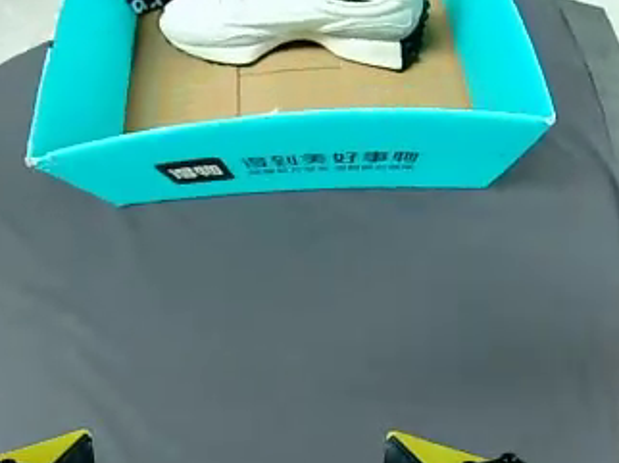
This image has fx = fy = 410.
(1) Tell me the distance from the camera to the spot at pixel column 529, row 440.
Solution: 33.9 cm
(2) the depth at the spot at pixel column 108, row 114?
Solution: 39.2 cm
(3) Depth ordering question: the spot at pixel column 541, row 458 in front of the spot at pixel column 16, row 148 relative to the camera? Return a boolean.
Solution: true
